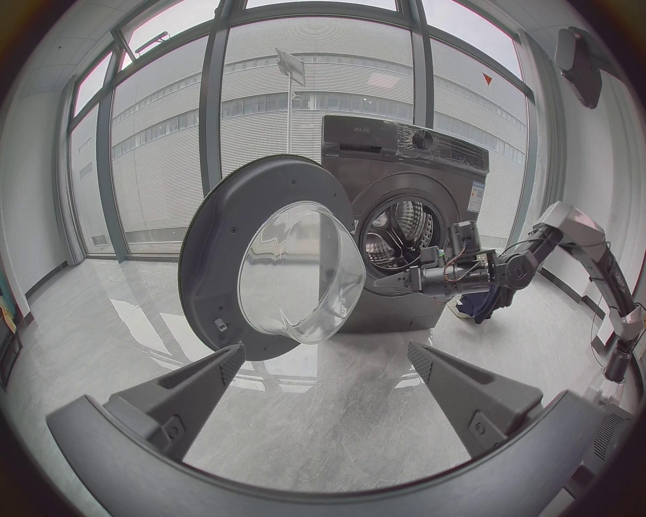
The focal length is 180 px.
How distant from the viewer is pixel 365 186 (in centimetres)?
49.2

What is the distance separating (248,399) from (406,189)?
87.6 centimetres

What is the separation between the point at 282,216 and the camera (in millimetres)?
277

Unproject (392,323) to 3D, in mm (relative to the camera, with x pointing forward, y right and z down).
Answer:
(742, 307, 297)

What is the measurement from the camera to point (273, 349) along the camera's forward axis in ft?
1.148

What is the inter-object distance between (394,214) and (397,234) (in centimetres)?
10.9

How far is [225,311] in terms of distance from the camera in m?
0.246

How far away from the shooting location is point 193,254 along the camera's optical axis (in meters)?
0.201

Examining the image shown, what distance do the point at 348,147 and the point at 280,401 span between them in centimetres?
83.1

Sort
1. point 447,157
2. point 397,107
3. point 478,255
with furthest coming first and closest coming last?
point 397,107 → point 447,157 → point 478,255

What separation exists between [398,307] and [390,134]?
63.8cm

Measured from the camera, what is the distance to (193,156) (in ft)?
3.392

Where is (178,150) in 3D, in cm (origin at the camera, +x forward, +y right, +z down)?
(100.0, -115.9, -86.1)

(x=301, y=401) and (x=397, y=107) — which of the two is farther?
(x=397, y=107)

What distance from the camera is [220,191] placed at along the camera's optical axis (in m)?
0.204

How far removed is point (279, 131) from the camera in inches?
40.01

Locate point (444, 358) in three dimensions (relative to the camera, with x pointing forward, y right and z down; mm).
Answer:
(70, 60, 50)

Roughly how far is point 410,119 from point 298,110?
0.790 m

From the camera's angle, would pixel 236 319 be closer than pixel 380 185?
Yes

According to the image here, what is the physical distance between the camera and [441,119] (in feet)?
3.148

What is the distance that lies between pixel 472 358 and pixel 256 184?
3.413ft

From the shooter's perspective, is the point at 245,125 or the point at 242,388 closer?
the point at 242,388

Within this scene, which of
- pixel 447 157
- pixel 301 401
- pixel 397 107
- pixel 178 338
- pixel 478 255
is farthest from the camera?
pixel 397 107
